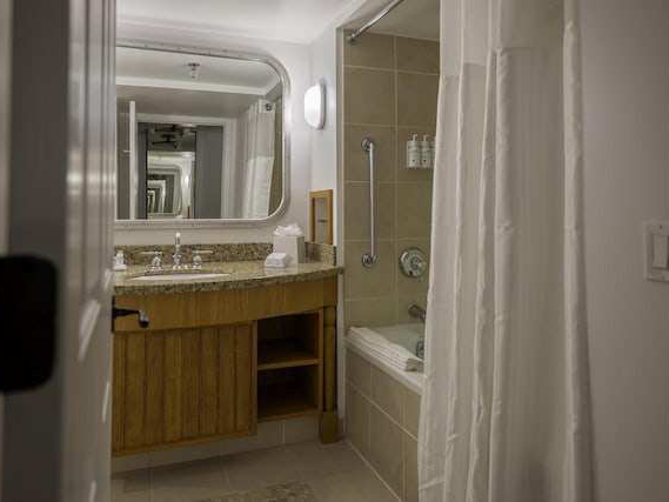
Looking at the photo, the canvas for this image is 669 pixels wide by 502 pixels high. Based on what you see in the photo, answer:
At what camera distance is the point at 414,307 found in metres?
2.75

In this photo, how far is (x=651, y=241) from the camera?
0.98 metres

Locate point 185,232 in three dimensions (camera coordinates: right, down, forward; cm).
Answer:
(-88, -11, 279)

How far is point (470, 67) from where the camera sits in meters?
1.46

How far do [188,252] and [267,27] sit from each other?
1377 millimetres

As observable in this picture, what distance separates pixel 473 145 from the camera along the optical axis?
1464 millimetres

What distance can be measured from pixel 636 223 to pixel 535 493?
0.74 m

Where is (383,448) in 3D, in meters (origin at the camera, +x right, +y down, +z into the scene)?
(0.23, 0.91, 2.20)

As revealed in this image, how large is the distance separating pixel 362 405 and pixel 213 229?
52.2 inches

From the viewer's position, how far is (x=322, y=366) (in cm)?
254

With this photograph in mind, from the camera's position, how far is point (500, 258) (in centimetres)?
126

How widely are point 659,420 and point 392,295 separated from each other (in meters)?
1.78

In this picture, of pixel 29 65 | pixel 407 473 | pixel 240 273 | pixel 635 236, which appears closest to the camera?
pixel 29 65

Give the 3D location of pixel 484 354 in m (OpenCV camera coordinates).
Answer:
(0.41, 0.28, 1.32)

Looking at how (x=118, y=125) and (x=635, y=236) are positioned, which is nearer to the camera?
(x=635, y=236)

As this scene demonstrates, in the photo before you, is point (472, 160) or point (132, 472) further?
point (132, 472)

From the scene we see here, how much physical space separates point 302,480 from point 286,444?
1.21 feet

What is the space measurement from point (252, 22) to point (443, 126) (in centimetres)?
163

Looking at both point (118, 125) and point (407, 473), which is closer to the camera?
point (407, 473)

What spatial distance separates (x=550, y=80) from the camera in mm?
1255

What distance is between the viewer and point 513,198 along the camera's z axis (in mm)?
1248

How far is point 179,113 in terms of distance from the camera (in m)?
2.74

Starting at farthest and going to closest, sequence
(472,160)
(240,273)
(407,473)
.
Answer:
1. (240,273)
2. (407,473)
3. (472,160)
